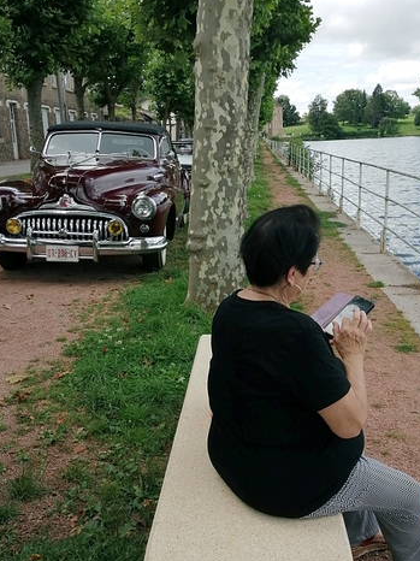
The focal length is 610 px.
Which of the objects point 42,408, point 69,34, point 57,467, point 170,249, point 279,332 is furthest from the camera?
point 69,34

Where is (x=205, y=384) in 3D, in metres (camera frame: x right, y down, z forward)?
(-0.02, 0.52, 3.04)

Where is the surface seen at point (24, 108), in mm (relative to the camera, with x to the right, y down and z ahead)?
(-10202, -9449, 33534)

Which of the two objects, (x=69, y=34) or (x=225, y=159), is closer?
(x=225, y=159)

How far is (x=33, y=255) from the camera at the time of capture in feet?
22.8

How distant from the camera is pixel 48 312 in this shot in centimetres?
609

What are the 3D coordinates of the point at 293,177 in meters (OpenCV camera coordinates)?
(3.50, -4.34, 25.47)

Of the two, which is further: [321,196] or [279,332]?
[321,196]

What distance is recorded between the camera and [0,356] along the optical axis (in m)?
4.90

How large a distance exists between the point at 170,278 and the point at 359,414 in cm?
556

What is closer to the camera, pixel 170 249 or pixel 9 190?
pixel 9 190

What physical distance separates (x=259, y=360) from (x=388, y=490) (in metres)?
0.76

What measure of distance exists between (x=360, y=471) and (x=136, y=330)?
340cm

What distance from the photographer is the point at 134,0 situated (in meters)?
8.35

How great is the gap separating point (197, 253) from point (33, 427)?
253cm

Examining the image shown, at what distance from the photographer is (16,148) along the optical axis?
32969 mm

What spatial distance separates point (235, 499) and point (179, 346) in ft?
9.36

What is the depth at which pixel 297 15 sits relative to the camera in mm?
11883

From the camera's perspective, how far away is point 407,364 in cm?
474

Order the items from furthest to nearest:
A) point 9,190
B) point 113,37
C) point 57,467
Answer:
point 113,37
point 9,190
point 57,467

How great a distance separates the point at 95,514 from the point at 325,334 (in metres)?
1.60

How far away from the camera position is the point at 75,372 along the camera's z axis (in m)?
4.44

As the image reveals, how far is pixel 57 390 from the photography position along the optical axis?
13.8 ft
